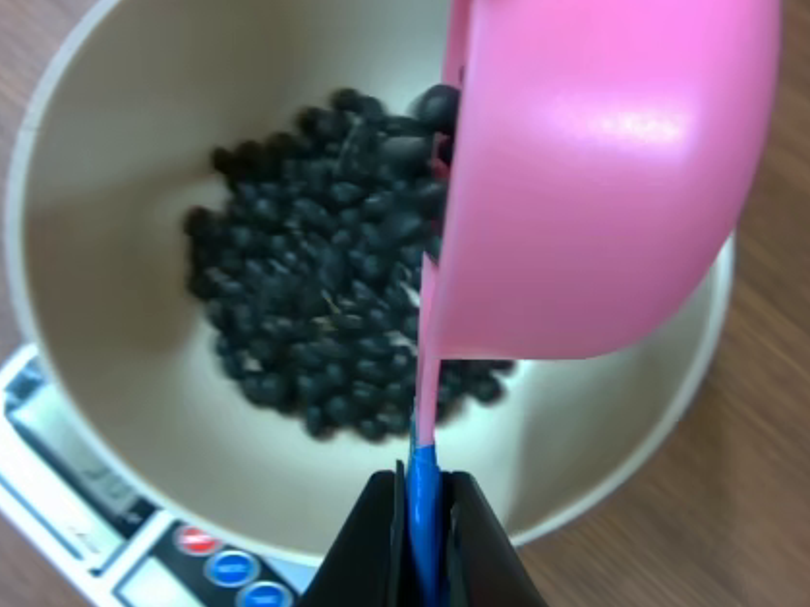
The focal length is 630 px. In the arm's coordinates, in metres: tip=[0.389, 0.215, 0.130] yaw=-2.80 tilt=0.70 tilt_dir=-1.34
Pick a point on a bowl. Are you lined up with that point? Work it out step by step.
Bowl: pixel (269, 14)
Where the gripper would land if lowered straight down: (388, 469)
Error right in the picture: about -0.042 m
Error up in the picture: about 0.133 m
Picture right, in the arm's axes = (cos(yaw), sin(yaw)) = (cos(-2.80), sin(-2.80)) = (-0.942, -0.335)
Picture up, in the arm's axes = (-sin(yaw), cos(yaw)) = (0.335, -0.942)
Move = error right * picture right + error up * picture up = -0.042 * (-0.942, -0.335) + 0.133 * (0.335, -0.942) = (0.084, -0.111) m
New position = tip + move = (0.389, 0.215) + (0.084, -0.111) = (0.473, 0.104) m
Distance to move = sqrt(0.084^2 + (-0.111)^2) = 0.139 m
Lined up (within 0.02 m)? 0.139 >= 0.02, so no
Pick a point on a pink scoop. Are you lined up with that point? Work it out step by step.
Pink scoop: pixel (613, 29)
Where the gripper would land if lowered straight down: (388, 469)
Error right in the picture: about 0.017 m
Error up in the picture: about 0.053 m
Picture right, in the arm's axes = (cos(yaw), sin(yaw)) = (cos(-2.80), sin(-2.80)) = (-0.942, -0.335)
Picture up, in the arm's axes = (-sin(yaw), cos(yaw)) = (0.335, -0.942)
Move = error right * picture right + error up * picture up = 0.017 * (-0.942, -0.335) + 0.053 * (0.335, -0.942) = (0.002, -0.056) m
New position = tip + move = (0.389, 0.215) + (0.002, -0.056) = (0.391, 0.159) m
Distance to move = sqrt(0.002^2 + (-0.056)^2) = 0.056 m
Lined up (within 0.02 m)? 0.056 >= 0.02, so no
